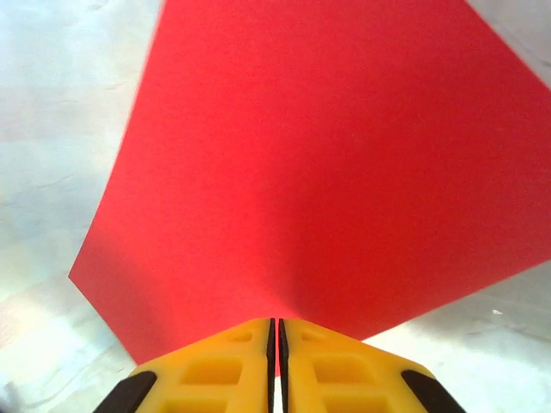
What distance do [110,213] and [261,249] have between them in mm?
81

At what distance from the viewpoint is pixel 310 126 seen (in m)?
0.09

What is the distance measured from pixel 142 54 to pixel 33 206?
5.11 inches

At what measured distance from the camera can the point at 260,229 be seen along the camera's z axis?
111mm

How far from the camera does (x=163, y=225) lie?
5.34 inches

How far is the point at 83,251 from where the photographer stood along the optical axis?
0.18m

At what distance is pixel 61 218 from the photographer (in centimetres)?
18.0

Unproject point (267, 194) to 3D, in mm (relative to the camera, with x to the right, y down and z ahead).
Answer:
(-1, -4, 106)

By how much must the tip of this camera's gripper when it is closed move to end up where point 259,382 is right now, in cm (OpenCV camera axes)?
(-0.4, -0.4, -3.3)

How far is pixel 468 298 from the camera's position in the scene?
0.09 meters

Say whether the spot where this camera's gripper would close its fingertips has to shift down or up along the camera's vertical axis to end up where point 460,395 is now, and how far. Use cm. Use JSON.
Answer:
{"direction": "down", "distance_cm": 1.8}

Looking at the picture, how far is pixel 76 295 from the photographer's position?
198 millimetres

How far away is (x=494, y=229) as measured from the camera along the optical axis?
7.7cm

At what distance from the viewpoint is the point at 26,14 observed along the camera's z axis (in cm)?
14.3

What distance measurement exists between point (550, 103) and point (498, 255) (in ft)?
0.11

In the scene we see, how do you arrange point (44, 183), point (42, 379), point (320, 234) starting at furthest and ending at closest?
point (42, 379), point (44, 183), point (320, 234)

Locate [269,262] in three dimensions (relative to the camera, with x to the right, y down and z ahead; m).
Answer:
(-0.001, 0.018, 0.113)

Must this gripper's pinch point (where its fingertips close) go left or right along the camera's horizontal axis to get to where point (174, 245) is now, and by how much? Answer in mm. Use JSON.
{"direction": "left", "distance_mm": 41}

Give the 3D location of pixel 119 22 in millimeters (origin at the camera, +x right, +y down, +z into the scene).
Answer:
(-54, -65, 118)

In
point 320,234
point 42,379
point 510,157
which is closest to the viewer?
point 510,157

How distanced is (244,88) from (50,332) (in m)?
0.24

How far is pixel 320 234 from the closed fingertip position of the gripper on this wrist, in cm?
3.1

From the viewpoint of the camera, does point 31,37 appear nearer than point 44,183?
Yes

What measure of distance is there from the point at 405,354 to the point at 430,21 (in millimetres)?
89

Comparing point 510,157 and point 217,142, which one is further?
point 217,142

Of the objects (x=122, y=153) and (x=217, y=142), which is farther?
(x=122, y=153)

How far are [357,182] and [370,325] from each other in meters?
0.04
